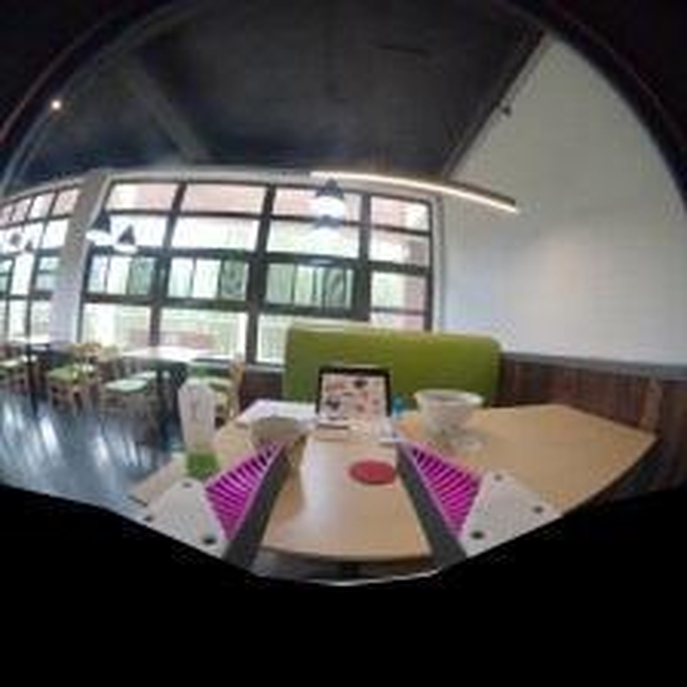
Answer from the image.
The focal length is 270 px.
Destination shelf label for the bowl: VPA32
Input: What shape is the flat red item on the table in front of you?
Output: Round, like a disc
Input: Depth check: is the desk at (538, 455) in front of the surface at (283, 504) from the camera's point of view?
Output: no
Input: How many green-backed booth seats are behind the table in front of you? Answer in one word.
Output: One
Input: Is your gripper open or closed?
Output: My gripper is open, with a wide gap between its fingers.
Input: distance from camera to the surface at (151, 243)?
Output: ~3.15 m
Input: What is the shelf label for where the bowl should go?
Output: VPA32
